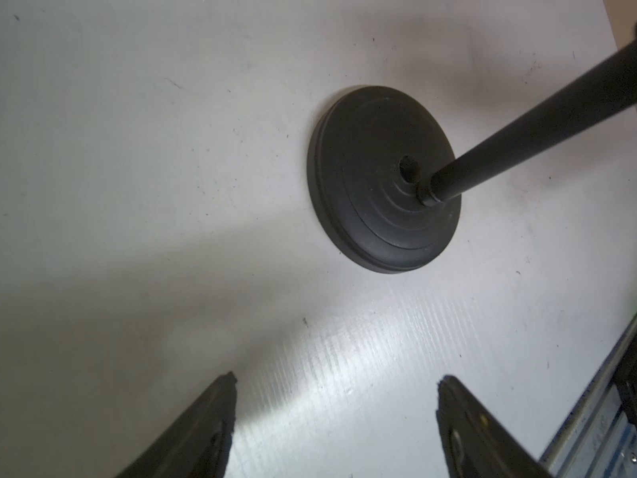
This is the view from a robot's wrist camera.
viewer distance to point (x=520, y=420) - 199 mm
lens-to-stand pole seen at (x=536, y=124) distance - 94 mm
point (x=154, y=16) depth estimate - 136 mm
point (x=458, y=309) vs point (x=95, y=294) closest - point (x=95, y=294)
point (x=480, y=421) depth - 67 mm
